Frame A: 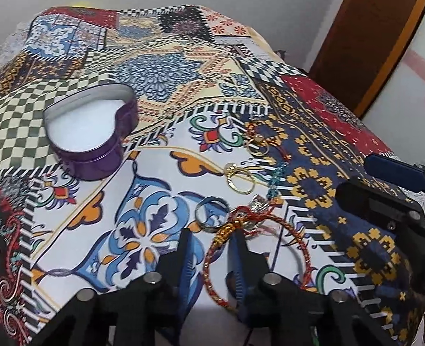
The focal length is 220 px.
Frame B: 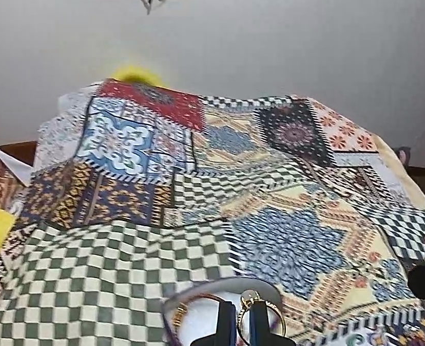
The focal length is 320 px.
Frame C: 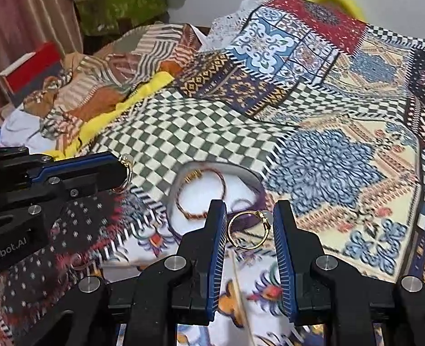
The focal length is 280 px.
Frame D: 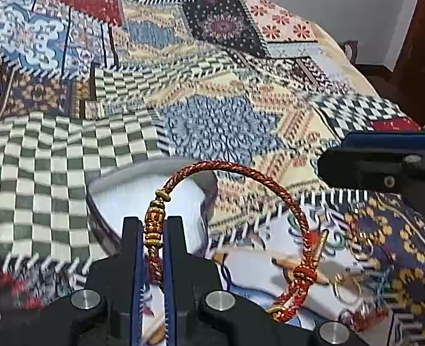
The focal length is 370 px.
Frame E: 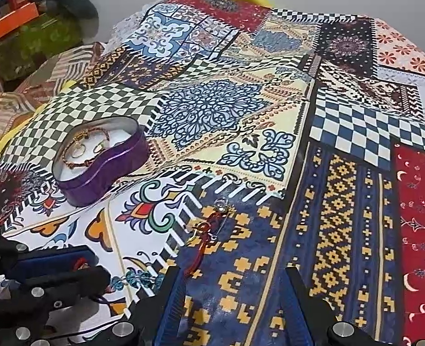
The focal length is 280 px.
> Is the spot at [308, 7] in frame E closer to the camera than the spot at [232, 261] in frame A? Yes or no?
No
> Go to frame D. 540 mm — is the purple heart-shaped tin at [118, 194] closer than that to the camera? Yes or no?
Yes
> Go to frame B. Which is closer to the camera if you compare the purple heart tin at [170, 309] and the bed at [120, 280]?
purple heart tin
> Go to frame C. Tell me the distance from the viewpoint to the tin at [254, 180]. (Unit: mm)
277
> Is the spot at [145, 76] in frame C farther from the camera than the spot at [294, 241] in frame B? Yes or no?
Yes
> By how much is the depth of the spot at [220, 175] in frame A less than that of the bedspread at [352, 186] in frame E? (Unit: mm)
53
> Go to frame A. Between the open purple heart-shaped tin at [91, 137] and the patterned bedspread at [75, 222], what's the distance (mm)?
74
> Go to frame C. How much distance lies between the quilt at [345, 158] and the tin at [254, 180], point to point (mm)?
111
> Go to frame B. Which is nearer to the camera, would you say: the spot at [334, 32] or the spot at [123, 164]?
spot at [123, 164]
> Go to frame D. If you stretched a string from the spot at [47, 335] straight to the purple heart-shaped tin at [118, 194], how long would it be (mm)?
214
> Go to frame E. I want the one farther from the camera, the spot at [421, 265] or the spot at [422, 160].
spot at [422, 160]
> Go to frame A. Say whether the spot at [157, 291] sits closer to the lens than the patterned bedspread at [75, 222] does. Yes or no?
Yes
